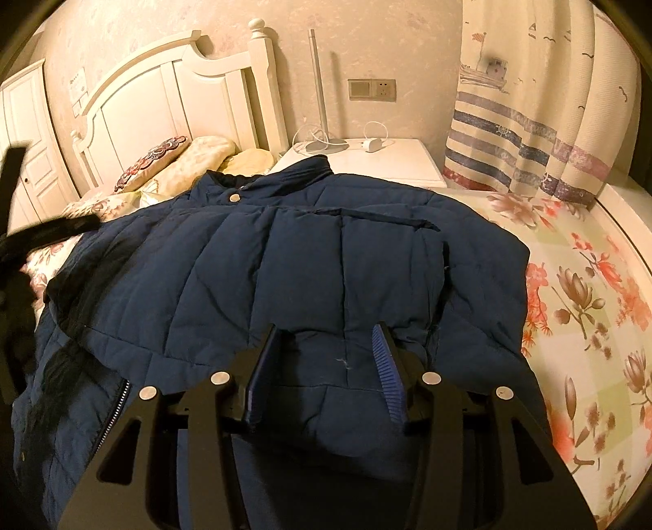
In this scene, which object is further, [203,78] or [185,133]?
[185,133]

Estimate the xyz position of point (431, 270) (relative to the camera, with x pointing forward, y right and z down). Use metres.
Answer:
(0.137, 0.060, 0.000)

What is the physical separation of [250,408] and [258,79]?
3.253 feet

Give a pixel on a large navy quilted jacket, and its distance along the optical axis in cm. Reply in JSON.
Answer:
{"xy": [285, 265], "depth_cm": 14.8}

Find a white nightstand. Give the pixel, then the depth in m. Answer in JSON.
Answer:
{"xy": [391, 163], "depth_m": 0.682}

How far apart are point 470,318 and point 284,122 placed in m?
0.991

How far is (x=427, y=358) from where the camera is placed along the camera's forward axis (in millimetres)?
115

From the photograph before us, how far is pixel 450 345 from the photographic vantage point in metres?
0.118

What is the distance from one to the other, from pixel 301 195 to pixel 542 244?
0.265 m

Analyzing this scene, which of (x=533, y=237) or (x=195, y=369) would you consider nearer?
(x=195, y=369)

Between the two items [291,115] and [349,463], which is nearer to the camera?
[349,463]

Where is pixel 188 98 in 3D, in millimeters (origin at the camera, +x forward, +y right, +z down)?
(761, -588, -725)

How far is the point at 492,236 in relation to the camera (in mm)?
160

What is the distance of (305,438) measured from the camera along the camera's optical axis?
0.090m

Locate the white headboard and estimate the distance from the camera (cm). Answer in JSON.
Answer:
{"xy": [171, 94], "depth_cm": 73.9}

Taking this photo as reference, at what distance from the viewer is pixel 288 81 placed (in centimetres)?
74.9

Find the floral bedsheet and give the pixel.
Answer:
(579,310)

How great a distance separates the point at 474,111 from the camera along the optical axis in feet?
1.656

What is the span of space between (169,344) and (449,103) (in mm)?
1062

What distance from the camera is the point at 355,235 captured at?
159mm

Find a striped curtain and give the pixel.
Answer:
(530, 122)

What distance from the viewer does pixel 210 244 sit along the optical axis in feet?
0.535
